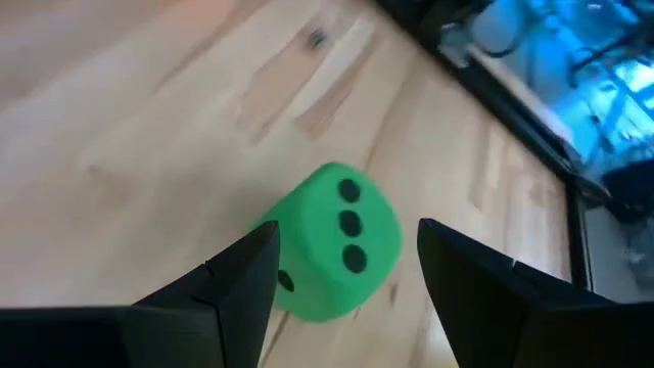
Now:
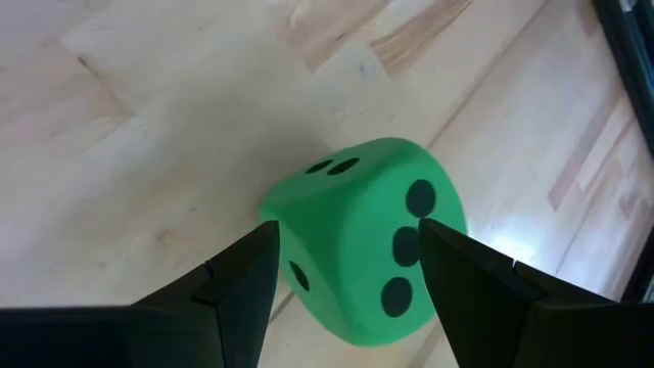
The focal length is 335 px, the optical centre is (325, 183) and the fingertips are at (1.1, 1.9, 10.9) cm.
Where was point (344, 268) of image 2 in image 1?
[310, 242]
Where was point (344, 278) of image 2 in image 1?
[312, 250]
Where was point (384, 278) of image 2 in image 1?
[340, 246]
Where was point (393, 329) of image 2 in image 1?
[361, 283]
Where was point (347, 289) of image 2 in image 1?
[316, 257]
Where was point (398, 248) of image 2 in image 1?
[344, 225]
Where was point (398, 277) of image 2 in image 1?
[350, 244]
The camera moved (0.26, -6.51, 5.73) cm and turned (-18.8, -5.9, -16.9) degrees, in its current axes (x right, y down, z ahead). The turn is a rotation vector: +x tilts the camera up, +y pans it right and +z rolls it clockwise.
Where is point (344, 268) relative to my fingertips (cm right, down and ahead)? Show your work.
Match in image 1: (310, 242)
Lens distortion: small
With the camera's turn undone = (310, 242) rotated by (18.8, 5.9, 16.9) degrees = (344, 131)
Disparity in y = 131 - 268 = -137 px
Pixels from centre = 131 - 183 = -52 px
Depth = (focal length * move down - pixels from centre * move ahead) / disparity = (335 * (-6.51) - (-52) * 5.73) / (-137) = (-2180.85 - (-297.96)) / (-137) = -1882.89 / (-137) = 13.7 cm
Right of the camera = (x - centre x) * depth / focal length = (344 - 325) * 13.7 / 335 = 0.8 cm
Down from the camera = (y - centre y) * depth / focal length = (268 - 183) * 13.7 / 335 = 3.5 cm
From the fingertips = (right, down, depth) - fingertips = (0.8, 3.5, 13.7) - (1.1, 1.9, 10.9) = (-0.3, 1.6, 2.8) cm
Is that point where the fingertips would close? no
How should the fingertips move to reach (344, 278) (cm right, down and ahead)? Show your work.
Match in image 1: (312, 250)
Lens distortion: small
With the camera's turn undone = (312, 250) rotated by (18.8, 5.9, 16.9) degrees = (344, 139)
Disparity in y = 139 - 278 = -139 px
Pixels from centre = 139 - 183 = -44 px
Depth = (focal length * move down - pixels from centre * move ahead) / disparity = (335 * (-6.51) - (-44) * 5.73) / (-139) = (-2180.85 - (-252.12)) / (-139) = -1928.73 / (-139) = 13.9 cm
Right of the camera = (x - centre x) * depth / focal length = (344 - 325) * 13.9 / 335 = 0.8 cm
Down from the camera = (y - centre y) * depth / focal length = (278 - 183) * 13.9 / 335 = 3.9 cm
From the fingertips = (right, down, depth) - fingertips = (0.8, 3.9, 13.9) - (1.1, 1.9, 10.9) = (-0.3, 2.0, 3.0) cm
Is that point where the fingertips would close? no
